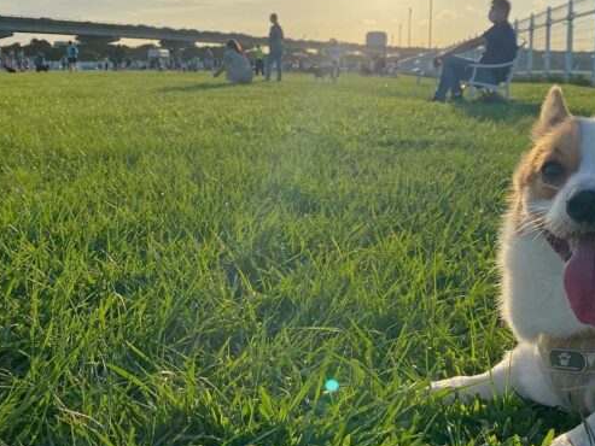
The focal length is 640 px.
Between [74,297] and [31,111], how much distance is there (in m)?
8.50

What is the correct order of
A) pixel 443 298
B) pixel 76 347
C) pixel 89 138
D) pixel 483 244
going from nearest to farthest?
pixel 76 347 → pixel 443 298 → pixel 483 244 → pixel 89 138

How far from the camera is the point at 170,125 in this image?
8.67m

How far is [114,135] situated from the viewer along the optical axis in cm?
756

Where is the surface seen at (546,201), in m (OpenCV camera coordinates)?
(0.86, -0.07, 2.15)

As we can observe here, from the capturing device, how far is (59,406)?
206cm

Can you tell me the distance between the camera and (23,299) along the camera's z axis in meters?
2.82

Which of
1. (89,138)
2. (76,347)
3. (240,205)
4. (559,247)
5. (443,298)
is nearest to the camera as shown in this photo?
(559,247)

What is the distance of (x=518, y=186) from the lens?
7.92 feet

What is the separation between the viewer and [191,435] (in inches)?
78.8

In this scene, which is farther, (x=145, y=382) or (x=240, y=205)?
(x=240, y=205)

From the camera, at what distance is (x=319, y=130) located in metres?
8.33

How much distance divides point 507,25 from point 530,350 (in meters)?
12.1

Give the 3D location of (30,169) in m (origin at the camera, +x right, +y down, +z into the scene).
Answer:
(-2.17, -0.45, 5.54)

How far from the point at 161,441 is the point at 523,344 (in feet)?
4.05

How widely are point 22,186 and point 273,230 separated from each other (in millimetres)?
2080

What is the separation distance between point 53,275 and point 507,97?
11593mm

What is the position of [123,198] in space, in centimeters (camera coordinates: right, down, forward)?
(-115, -17, 447)

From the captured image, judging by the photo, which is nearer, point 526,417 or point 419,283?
point 526,417

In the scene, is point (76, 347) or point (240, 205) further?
point (240, 205)

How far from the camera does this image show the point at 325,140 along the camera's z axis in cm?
744

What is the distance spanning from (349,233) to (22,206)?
2018 mm

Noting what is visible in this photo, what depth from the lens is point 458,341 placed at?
2.62 meters
